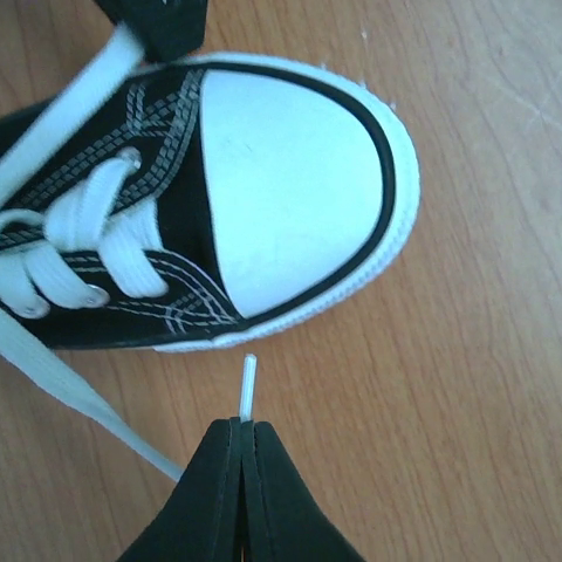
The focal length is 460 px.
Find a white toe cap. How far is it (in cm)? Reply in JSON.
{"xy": [292, 163], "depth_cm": 11.6}
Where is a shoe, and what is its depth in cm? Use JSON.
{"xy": [192, 204], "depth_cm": 12.1}
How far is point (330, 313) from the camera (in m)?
0.161
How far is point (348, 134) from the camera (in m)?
0.115
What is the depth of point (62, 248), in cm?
12.1
